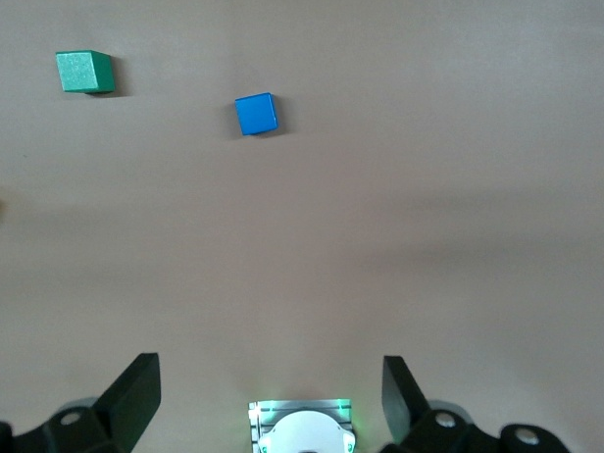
Operator: closest to cam between the point at (x=387, y=99) and the point at (x=399, y=333)?
Robot: The point at (x=387, y=99).
Operator: How far from the camera would you say the point at (x=260, y=148) is? A rough figure will do.
Robot: 58 cm.
Operator: Measure the point at (x=204, y=305) to the point at (x=260, y=148), straight line. A rough figure will do.
Robot: 29 cm.
Operator: Find the real distance, not the image one, between the point at (x=377, y=337) and the point at (x=297, y=401). A rough figure will do.
Robot: 20 cm.
Operator: How far is it from the point at (x=387, y=99) over to the point at (x=399, y=333)? A rough figure will do.
Robot: 40 cm.
Operator: Find the distance between the point at (x=98, y=319) and the camera. A rough figure will do.
Robot: 66 cm.
Operator: Find the distance between the point at (x=377, y=337) and the camera. A rough figure will do.
Robot: 68 cm.
Operator: the camera and the point at (x=297, y=401) less than 49 cm apart?
Robot: Nope.
